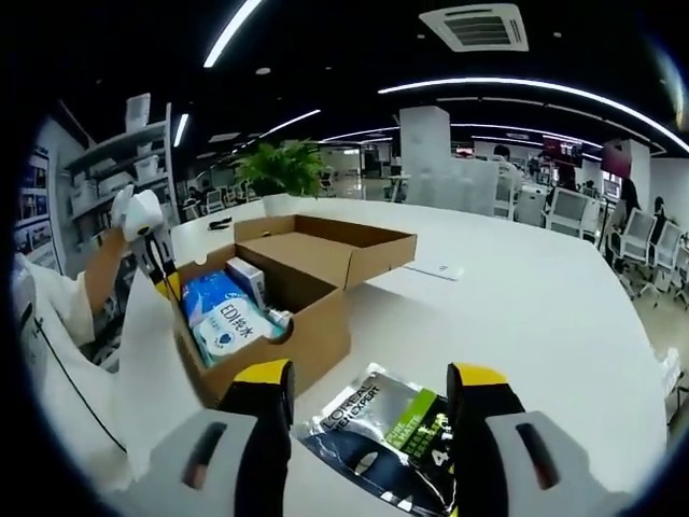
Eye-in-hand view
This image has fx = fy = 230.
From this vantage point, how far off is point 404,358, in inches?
9.7
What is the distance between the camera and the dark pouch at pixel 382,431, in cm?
15.6
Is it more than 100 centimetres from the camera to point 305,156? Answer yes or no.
No.
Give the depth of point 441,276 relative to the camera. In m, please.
0.418
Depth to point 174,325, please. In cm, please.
29.6
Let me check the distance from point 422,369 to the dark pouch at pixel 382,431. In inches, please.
3.5
